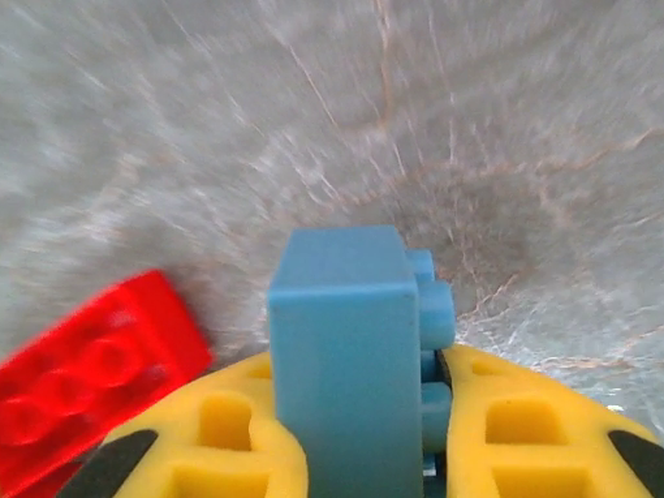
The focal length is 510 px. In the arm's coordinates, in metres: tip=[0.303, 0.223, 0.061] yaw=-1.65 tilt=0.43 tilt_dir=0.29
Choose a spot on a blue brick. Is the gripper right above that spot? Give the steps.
Blue brick: at (348, 342)
Where the gripper would land: (381, 372)
Offset right in the picture ~ 0.001 m
Offset up in the picture ~ 0.016 m
Picture right, in the arm's axes = (cos(yaw), sin(yaw)) = (cos(-1.65), sin(-1.65)) = (-0.079, -0.997)
Picture up, in the arm's axes = (-sin(yaw), cos(yaw)) = (0.997, -0.079)
Move = offset right * picture right + offset up * picture up = 0.001 * (-0.079, -0.997) + 0.016 * (0.997, -0.079) = (0.016, -0.002) m
Target = tip + move = (0.303, 0.223) + (0.016, -0.002) = (0.319, 0.221) m
Distance to move = sqrt(0.016**2 + (-0.002)**2) = 0.016 m
Lined up (within 0.02 m)? 0.016 < 0.02, so yes
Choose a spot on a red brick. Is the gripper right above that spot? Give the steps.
Red brick: at (81, 387)
Where the gripper would land: (381, 372)
Offset right in the picture ~ -0.086 m
Offset up in the picture ~ -0.023 m
Picture right, in the arm's axes = (cos(yaw), sin(yaw)) = (cos(-1.65), sin(-1.65)) = (-0.079, -0.997)
Picture up, in the arm's axes = (-sin(yaw), cos(yaw)) = (0.997, -0.079)
Move = offset right * picture right + offset up * picture up = -0.086 * (-0.079, -0.997) + (-0.023) * (0.997, -0.079) = (-0.016, 0.088) m
Target = tip + move = (0.303, 0.223) + (-0.016, 0.088) = (0.287, 0.311) m
Distance to move = sqrt((-0.016)**2 + 0.088**2) = 0.089 m
Lined up (within 0.02 m)? 0.089 >= 0.02, so no
